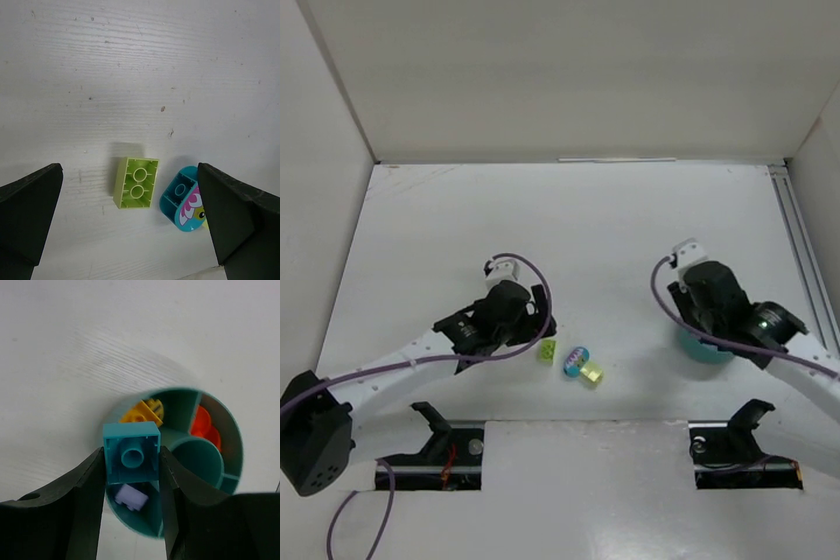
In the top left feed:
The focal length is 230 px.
Tell me which of the spot at pixel x=158, y=245 and the lime green brick at x=135, y=182 sits nearer to the lens.
(A) the spot at pixel x=158, y=245
(B) the lime green brick at x=135, y=182
B
depth of the spot at pixel x=187, y=25
(A) 0.216 m
(B) 0.350 m
(C) 0.568 m
(D) 0.922 m
A
Next: depth of the spot at pixel x=82, y=194 minus depth of the spot at pixel x=38, y=193.
(A) 0.063 m
(B) 0.091 m
B
Next, the distance between the spot at pixel x=259, y=101 and the spot at pixel x=82, y=194.
(A) 0.120 m
(B) 0.424 m
(C) 0.798 m
(D) 0.225 m
D
Along the viewing direction, how far away is the spot at pixel x=17, y=253?
(A) 0.045 m
(B) 0.198 m
(C) 0.095 m
(D) 0.414 m
C
Tell me if the spot at pixel x=227, y=222 is nearer to the camera than 0.04 m.
(A) Yes
(B) No
B
Could you estimate how far the spot at pixel x=259, y=101 is from the camera?
(A) 0.564 m
(B) 0.271 m
B
Measure the straight-line distance from the spot at pixel x=38, y=193 to the lime green brick at x=135, y=182.
(A) 0.101 m
(B) 0.156 m
A
